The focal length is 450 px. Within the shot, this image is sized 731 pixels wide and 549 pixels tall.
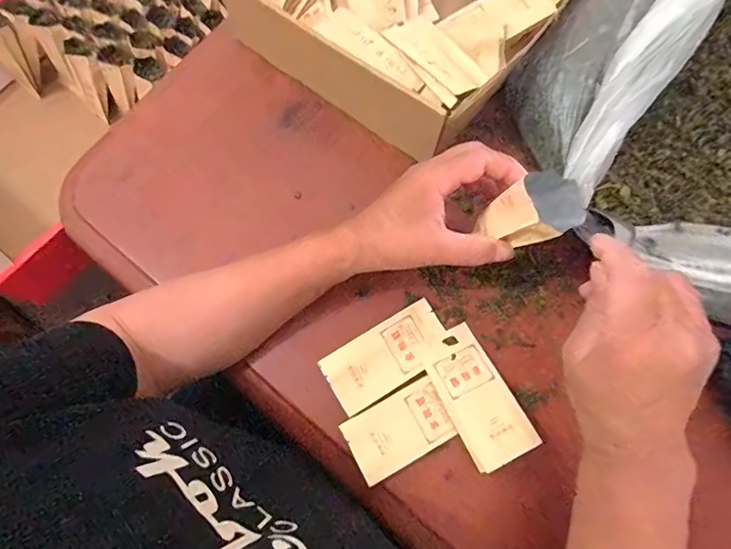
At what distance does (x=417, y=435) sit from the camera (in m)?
0.371

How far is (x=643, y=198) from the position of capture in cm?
38.1

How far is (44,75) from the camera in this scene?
0.656 meters

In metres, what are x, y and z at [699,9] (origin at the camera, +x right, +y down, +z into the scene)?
(0.242, -0.193, 0.350)

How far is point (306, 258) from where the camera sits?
343 mm

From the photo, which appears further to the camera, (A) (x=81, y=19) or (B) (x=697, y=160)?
(A) (x=81, y=19)

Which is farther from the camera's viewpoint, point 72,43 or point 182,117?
point 72,43

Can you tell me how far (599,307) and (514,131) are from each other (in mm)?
216

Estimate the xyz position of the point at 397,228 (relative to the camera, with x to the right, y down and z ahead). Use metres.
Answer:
(0.022, -0.033, 0.332)

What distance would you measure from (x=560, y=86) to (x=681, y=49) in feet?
0.275

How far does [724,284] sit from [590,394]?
0.146 metres

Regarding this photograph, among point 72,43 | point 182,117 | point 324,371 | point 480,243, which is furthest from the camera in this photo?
point 72,43

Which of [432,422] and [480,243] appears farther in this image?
[432,422]

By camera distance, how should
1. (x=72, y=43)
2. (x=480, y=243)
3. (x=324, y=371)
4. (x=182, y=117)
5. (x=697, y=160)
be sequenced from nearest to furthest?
(x=480, y=243)
(x=324, y=371)
(x=697, y=160)
(x=182, y=117)
(x=72, y=43)

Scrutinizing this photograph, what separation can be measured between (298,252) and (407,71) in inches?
8.23

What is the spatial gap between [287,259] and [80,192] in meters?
0.263

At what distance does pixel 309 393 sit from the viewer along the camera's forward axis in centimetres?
39.6

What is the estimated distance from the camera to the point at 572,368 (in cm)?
29.9

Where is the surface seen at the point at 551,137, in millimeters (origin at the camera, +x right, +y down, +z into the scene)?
(163, -121, 414)

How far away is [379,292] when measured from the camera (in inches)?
16.14

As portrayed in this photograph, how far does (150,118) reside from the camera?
45.8 cm

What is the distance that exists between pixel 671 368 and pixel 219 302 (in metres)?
0.293

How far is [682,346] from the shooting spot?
0.262 m
